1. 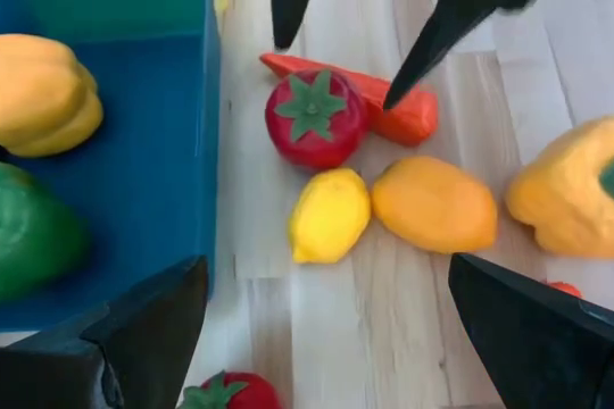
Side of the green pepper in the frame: left.
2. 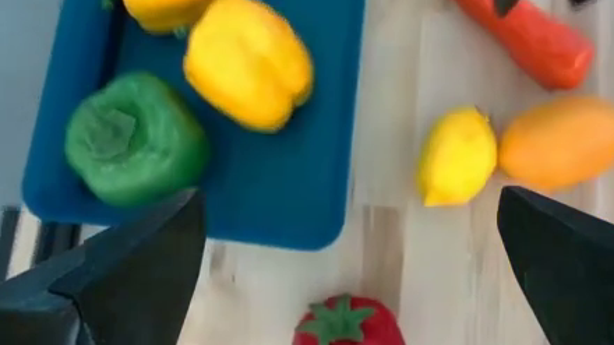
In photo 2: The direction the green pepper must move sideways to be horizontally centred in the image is right.
